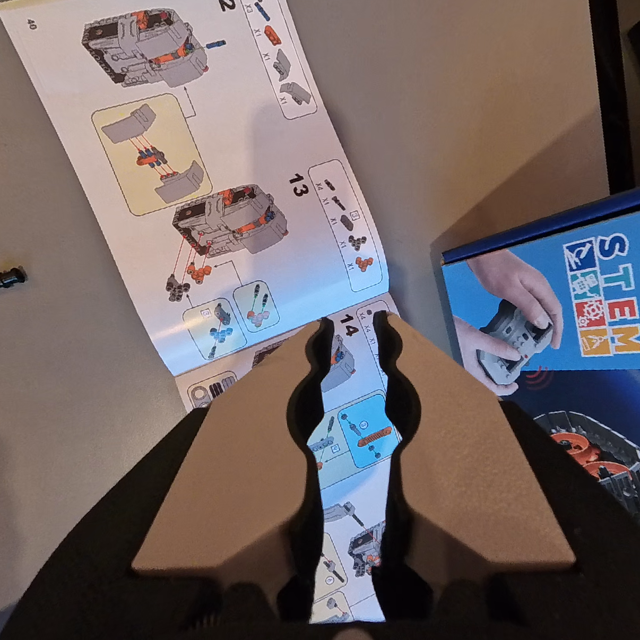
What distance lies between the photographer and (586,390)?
0.172 meters

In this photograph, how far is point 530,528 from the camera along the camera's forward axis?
0.206ft

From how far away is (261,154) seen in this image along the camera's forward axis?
0.232 m

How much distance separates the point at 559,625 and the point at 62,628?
0.216 feet

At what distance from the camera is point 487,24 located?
257 mm

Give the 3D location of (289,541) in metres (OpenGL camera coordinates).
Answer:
(-0.004, -0.037, -0.067)

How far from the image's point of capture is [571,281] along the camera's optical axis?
0.560 feet

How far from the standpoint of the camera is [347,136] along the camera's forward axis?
0.244m

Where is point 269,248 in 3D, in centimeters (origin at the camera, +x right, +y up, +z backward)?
(-2.3, 3.4, -22.3)

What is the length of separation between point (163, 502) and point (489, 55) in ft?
0.950

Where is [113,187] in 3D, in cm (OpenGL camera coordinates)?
(-9.7, 6.1, -22.4)

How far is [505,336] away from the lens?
20.2 centimetres

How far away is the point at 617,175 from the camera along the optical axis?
0.282m

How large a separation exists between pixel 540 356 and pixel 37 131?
0.840ft

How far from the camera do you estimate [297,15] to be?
0.241 metres
